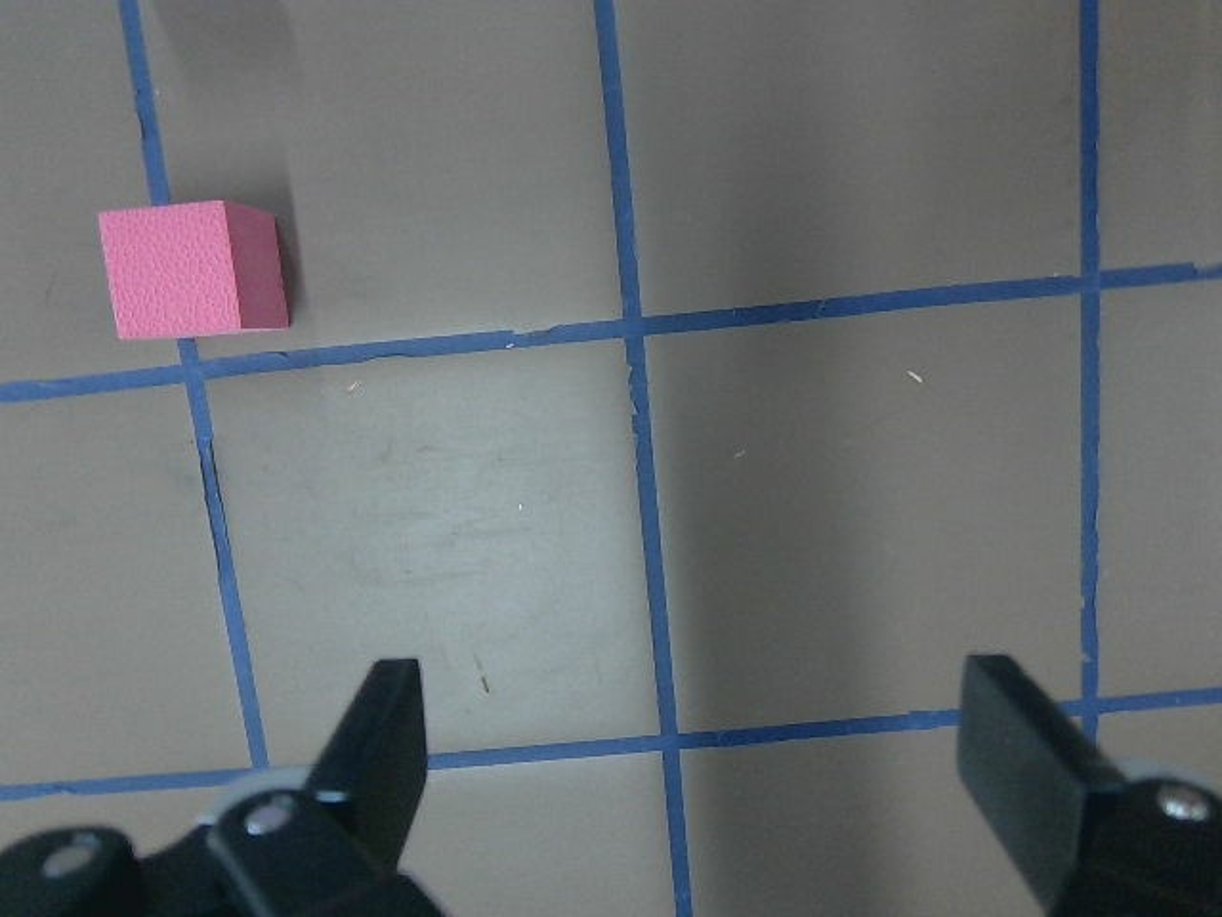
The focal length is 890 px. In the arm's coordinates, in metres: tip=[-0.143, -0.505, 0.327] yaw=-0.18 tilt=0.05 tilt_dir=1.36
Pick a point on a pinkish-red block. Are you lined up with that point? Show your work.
Pinkish-red block: at (193, 268)
Where the gripper would land: (661, 434)
Offset right in the picture ≈ -0.216 m
Offset up in the picture ≈ 0.088 m
Picture right, in the arm's axes = (cos(yaw), sin(yaw)) = (cos(-0.18), sin(-0.18)) = (0.984, -0.179)
Picture up, in the arm's axes = (-sin(yaw), cos(yaw)) = (0.179, 0.984)
Move = offset right × picture right + offset up × picture up = -0.216 × (0.984, -0.179) + 0.088 × (0.179, 0.984) = (-0.197, 0.125) m
Goal = tip + move = (-0.143, -0.505) + (-0.197, 0.125) = (-0.340, -0.380) m
Length of the move = √((-0.197)² + 0.125²) = 0.233 m
Lined up (within 0.02 m)? 0.233 ≥ 0.02, so no
